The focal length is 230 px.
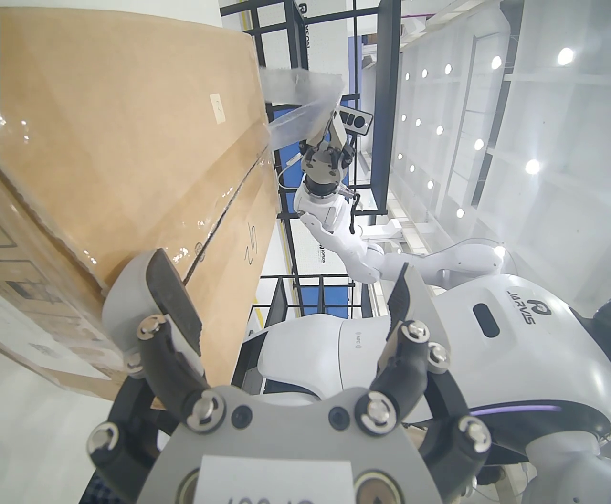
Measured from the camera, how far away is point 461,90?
391.7 cm

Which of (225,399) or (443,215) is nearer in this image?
(225,399)

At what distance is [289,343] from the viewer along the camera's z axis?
53.0 centimetres

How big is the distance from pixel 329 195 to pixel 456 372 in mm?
365

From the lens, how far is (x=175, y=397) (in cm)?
6.1

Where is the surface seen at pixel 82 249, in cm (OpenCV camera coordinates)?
(-6.9, -0.2, 7.2)

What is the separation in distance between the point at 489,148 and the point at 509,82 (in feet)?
3.36

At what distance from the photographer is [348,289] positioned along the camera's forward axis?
391.3cm

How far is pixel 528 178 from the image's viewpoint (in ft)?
11.37

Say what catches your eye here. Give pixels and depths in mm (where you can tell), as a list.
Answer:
- closed cardboard box (119, 142): 86 mm
- clear tape strip (301, 99)

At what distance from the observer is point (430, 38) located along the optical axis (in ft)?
13.82

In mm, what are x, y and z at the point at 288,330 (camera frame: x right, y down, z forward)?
(-10, 184, 560)

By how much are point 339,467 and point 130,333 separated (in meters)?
0.07

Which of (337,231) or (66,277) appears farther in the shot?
(337,231)

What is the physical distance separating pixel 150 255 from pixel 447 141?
5919mm

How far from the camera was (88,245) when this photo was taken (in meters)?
0.07

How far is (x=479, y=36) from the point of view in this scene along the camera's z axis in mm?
3350

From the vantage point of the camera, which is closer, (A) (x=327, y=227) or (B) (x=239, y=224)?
(B) (x=239, y=224)
